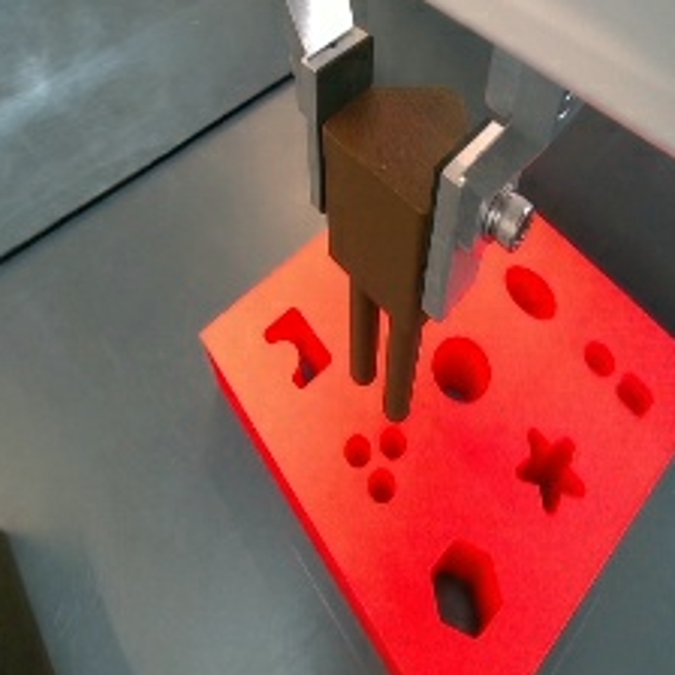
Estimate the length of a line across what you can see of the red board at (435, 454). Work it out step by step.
True size ≈ 23.1 cm
Edge pixels: (321, 546), (629, 300)
Apparent size = √((629 - 321)² + (546 - 300)²) = 394 px
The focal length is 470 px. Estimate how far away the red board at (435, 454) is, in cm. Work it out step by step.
Depth = focal length × true size / apparent size = 470 × 23.1 / 394 = 27.6 cm
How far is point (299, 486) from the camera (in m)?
0.256
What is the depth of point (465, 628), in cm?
26.8
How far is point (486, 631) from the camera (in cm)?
22.5
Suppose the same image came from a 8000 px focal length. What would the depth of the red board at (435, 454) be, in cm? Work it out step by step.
Depth = focal length × true size / apparent size = 8000 × 23.1 / 394 = 469.0 cm
